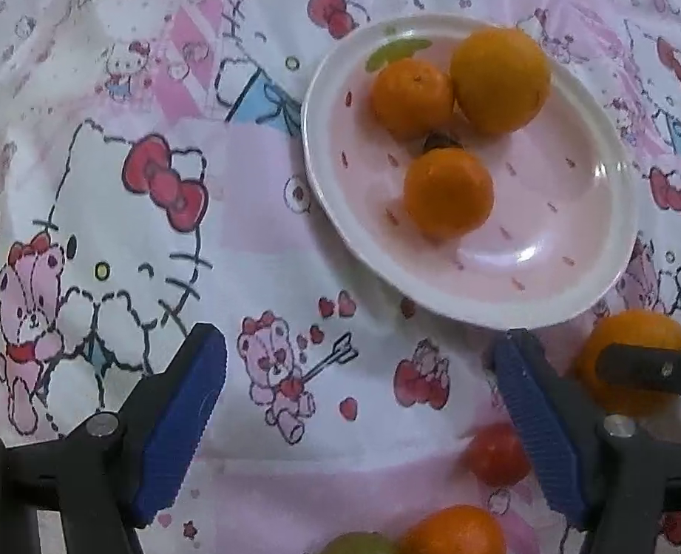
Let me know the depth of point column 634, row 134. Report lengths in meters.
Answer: The camera is 0.263 meters from point column 634, row 134.
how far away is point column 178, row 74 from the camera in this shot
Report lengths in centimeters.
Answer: That's 19.7 centimeters.
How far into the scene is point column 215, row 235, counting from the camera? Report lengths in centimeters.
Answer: Around 18.7 centimeters.
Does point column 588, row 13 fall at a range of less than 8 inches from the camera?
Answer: Nope.
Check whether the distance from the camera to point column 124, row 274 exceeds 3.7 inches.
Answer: Yep.
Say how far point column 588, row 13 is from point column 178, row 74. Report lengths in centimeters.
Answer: Just about 34.1 centimeters.
